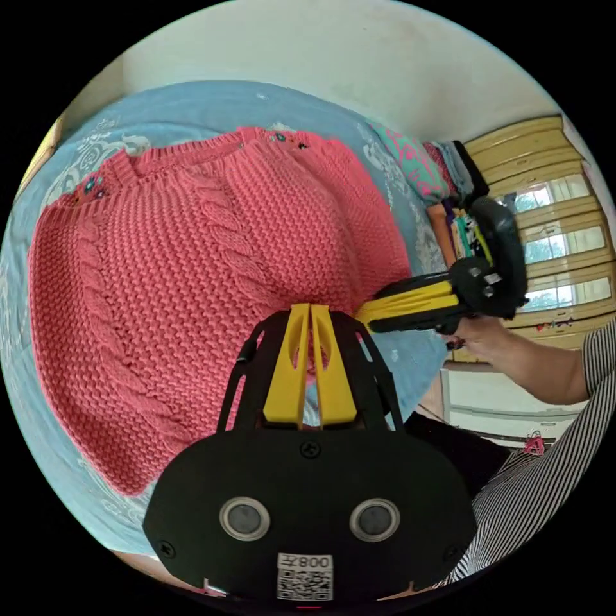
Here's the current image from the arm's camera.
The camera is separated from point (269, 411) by 6.3 centimetres.
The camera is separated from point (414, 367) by 32.6 centimetres.
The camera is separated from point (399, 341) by 31.0 centimetres.
